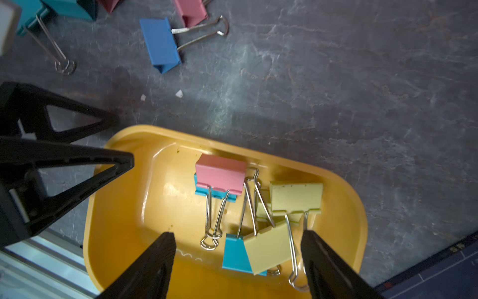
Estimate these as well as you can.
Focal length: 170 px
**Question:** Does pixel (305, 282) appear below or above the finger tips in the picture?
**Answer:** Below.

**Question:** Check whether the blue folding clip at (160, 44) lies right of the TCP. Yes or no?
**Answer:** No.

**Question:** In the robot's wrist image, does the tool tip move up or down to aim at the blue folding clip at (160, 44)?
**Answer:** Up.

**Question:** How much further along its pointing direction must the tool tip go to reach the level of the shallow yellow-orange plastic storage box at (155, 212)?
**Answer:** 9.9 centimetres.

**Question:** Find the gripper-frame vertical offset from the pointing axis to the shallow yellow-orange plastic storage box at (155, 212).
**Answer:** 8.1 centimetres down.

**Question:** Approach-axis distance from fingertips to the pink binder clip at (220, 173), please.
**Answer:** 8.1 centimetres.

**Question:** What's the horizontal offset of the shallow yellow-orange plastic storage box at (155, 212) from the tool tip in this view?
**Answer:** 10.8 centimetres left.

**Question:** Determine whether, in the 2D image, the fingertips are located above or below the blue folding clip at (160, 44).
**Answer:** Below.

